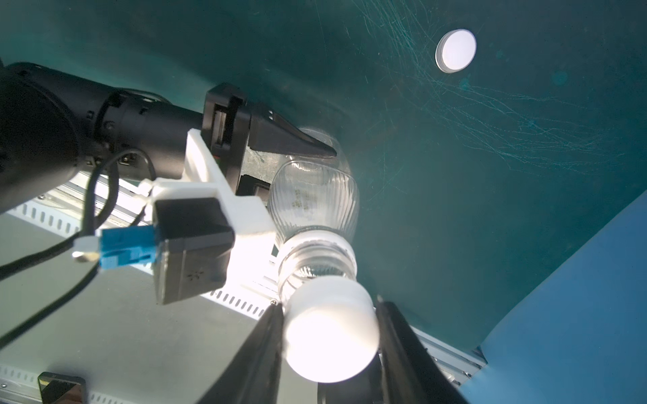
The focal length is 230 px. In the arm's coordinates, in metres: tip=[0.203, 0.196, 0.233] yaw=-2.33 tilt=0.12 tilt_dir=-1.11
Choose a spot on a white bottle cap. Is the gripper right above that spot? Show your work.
White bottle cap: pixel (331, 336)
Where the gripper would land: (322, 167)
Gap right in the picture ~ -0.002 m
Gap up in the picture ~ 0.002 m
Picture right, in the arm's axes = (cos(yaw), sin(yaw)) = (cos(-2.33), sin(-2.33)) = (-0.688, -0.725)
Picture up, in the arm's axes = (-sin(yaw), cos(yaw)) = (0.725, -0.688)
Move = gap right * picture right + gap up * picture up = -0.002 * (-0.688, -0.725) + 0.002 * (0.725, -0.688) = (0.003, 0.000) m
New position = tip + move = (0.203, 0.196) + (0.003, 0.000) = (0.206, 0.196) m
Distance to move = sqrt(0.003**2 + 0.000**2) = 0.003 m
Lined up (within 0.02 m)? 0.003 < 0.02, so yes
